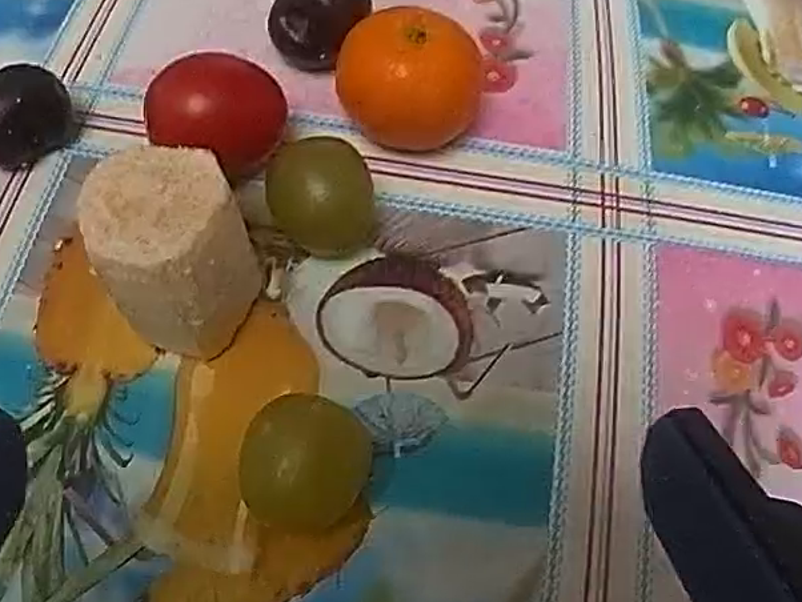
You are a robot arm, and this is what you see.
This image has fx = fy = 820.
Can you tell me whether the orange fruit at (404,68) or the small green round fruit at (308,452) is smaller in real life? The small green round fruit
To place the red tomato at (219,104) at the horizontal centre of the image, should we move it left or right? Right
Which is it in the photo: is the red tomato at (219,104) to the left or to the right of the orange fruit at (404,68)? Left
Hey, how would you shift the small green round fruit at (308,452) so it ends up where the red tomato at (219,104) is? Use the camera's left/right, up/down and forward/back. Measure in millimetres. 20mm left, 64mm up, 41mm forward
